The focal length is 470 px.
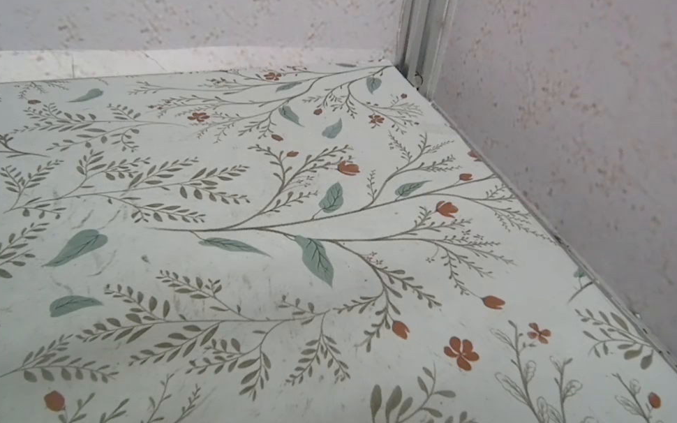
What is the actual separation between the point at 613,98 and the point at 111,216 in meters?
0.334

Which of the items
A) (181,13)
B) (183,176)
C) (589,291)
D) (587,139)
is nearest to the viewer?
(589,291)

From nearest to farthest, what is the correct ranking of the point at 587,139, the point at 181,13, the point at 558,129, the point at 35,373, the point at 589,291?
the point at 35,373
the point at 589,291
the point at 587,139
the point at 558,129
the point at 181,13

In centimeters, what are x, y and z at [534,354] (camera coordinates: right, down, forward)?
(9.9, 6.7, 23.3)

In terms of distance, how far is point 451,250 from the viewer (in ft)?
0.928

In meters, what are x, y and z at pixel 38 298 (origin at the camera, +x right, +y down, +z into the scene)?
(-0.147, 0.040, 0.231)

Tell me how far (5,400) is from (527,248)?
10.90 inches

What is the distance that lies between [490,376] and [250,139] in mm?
227

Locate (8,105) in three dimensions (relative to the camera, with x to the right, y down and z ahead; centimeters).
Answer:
(-24.9, -7.5, 35.5)

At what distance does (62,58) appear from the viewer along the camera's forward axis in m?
0.428

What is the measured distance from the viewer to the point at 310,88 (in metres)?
0.421

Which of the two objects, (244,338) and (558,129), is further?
(558,129)

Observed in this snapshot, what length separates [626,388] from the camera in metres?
0.223

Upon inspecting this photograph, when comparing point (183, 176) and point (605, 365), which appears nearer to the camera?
point (605, 365)

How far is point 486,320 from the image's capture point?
246 mm

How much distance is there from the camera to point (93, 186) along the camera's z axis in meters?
0.296

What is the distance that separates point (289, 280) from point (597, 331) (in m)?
0.166

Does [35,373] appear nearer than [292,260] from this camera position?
Yes

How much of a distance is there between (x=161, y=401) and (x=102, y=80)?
0.966 feet

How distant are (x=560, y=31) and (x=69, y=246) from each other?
1.187ft

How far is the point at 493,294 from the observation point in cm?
25.9

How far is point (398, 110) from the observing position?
407 mm

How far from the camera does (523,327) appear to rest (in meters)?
0.245
